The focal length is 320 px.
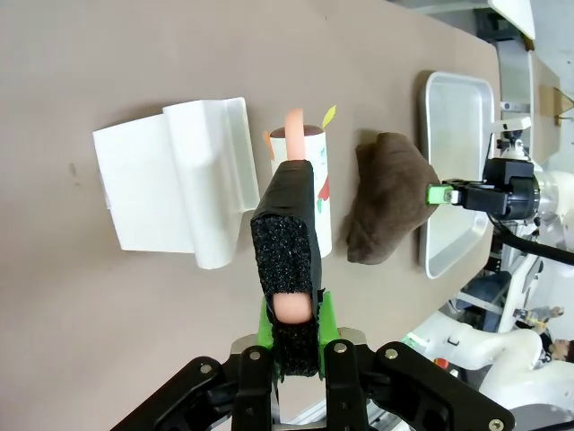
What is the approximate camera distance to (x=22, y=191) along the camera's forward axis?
190 millimetres

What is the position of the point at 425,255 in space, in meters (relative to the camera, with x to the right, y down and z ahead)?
(0.232, 0.040, 0.536)

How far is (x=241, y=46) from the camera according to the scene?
27.3 cm

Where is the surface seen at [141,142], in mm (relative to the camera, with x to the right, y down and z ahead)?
(-107, -63, 205)

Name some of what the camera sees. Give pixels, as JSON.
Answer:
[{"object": "roller", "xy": [304, 179]}]

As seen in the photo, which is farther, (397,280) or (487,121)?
(487,121)

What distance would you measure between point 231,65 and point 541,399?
0.893 m

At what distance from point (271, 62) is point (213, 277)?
225 mm

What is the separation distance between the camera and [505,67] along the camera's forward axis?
9.570 feet

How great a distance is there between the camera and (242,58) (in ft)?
0.908

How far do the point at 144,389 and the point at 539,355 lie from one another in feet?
3.070

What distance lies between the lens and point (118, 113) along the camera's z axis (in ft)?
0.740

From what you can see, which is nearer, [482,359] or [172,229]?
[172,229]

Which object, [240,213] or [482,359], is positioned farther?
[482,359]

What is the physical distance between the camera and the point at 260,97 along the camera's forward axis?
0.300m

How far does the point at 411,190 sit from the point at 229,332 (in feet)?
0.900

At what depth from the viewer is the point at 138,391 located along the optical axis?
29.2 cm

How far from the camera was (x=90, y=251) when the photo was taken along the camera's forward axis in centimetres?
23.7
